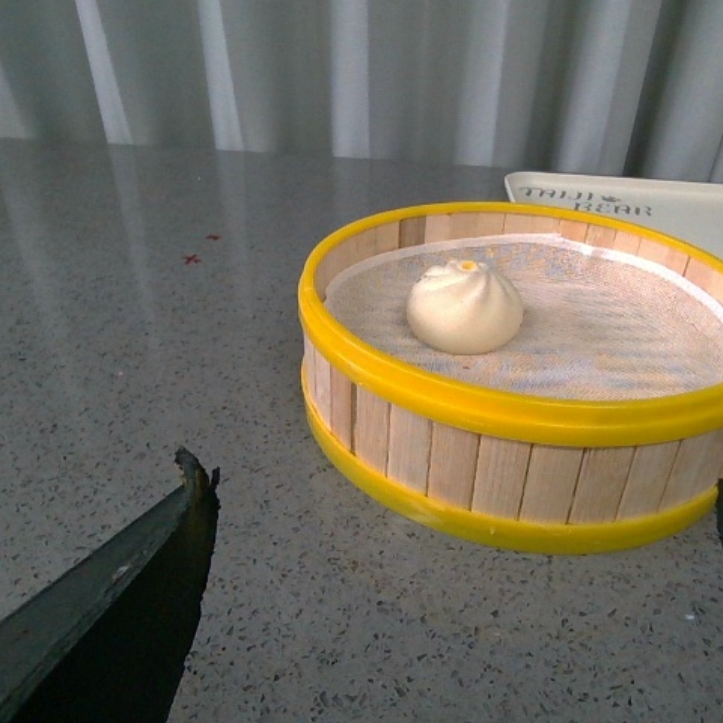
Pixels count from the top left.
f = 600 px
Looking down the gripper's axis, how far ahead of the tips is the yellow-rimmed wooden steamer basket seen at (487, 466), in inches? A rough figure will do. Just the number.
3
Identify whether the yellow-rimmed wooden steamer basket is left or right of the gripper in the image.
right
